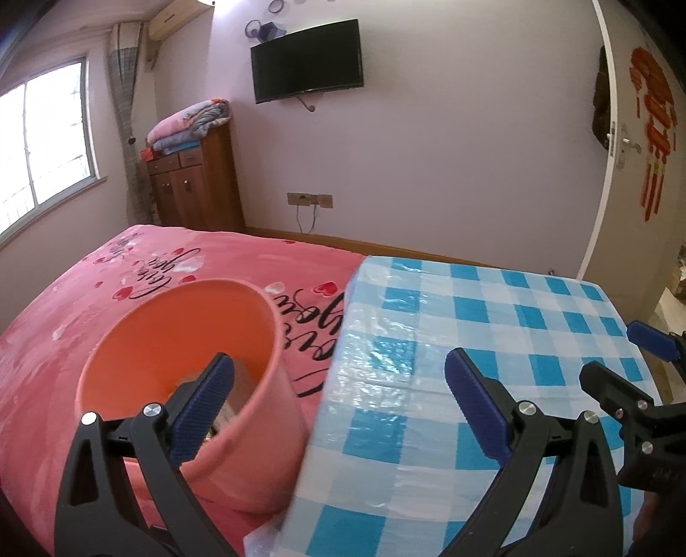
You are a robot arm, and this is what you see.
### Say which is more distant from the camera: pixel (509,364) or pixel (488,190). Reply in plain English.
Measured from the camera, the farther of pixel (509,364) and pixel (488,190) is pixel (488,190).

### the camera and pixel (375,278) more than 90 cm apart?
no

### Between pixel (509,364) and pixel (205,129), what's the distance? Reply in plain English.
Straight-line distance, pixel (509,364) to pixel (205,129): 191.0 cm.

